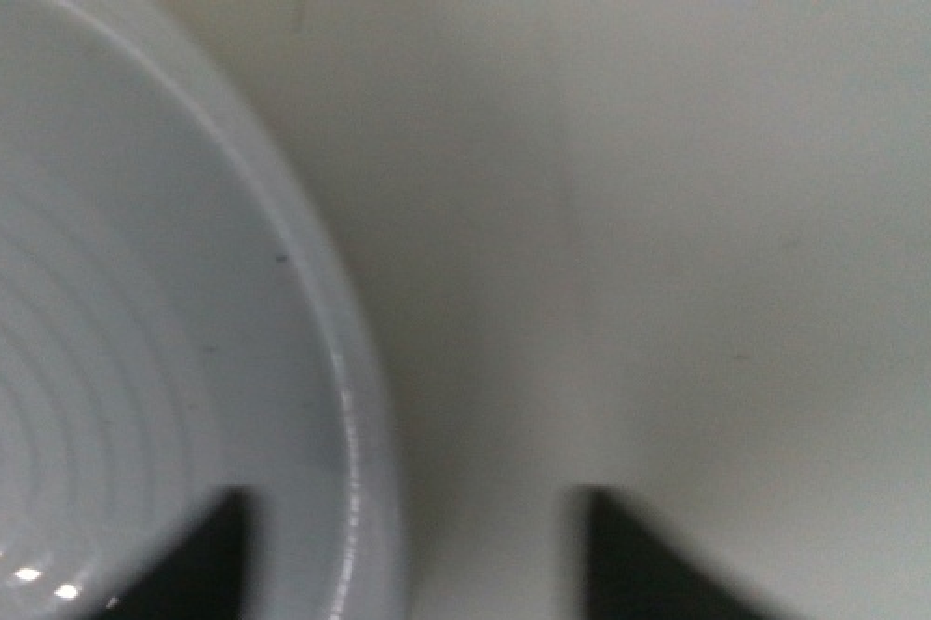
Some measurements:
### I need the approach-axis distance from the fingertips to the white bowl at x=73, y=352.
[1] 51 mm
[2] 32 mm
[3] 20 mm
2

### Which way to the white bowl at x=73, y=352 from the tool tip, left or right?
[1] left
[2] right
1

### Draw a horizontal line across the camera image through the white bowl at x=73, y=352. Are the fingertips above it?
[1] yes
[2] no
2

